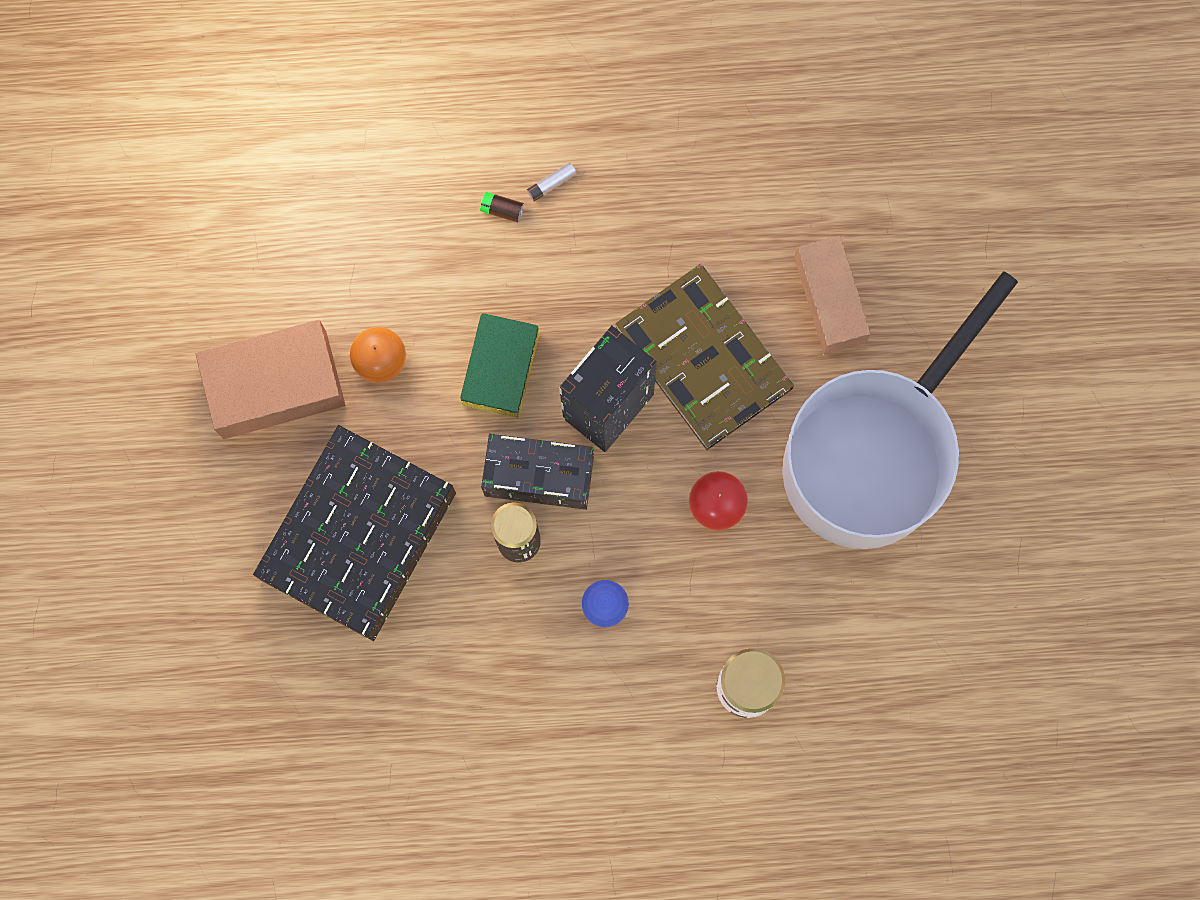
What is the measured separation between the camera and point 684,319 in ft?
7.992

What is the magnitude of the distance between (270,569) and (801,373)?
0.691 meters

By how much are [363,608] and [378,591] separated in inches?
1.05

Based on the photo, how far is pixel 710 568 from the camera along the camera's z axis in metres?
2.399

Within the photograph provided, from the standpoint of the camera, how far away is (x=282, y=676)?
7.802 ft

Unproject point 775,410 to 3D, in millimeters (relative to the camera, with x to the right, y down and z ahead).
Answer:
(217, -49, 2435)

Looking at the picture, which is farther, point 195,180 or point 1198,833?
point 195,180

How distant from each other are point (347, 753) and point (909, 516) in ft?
2.420

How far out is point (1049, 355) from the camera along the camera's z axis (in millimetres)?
2446

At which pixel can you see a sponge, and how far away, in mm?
(500, 365), 2412 mm

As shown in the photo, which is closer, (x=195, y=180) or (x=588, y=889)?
(x=588, y=889)

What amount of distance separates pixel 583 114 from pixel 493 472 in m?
0.492

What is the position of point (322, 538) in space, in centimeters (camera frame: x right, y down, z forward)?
(-33.1, 10.5, 234.9)

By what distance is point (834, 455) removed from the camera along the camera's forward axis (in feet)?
7.940

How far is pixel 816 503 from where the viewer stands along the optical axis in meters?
2.409

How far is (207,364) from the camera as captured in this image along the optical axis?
7.842ft

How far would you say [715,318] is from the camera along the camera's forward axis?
2.436m

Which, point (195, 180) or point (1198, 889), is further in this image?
point (195, 180)
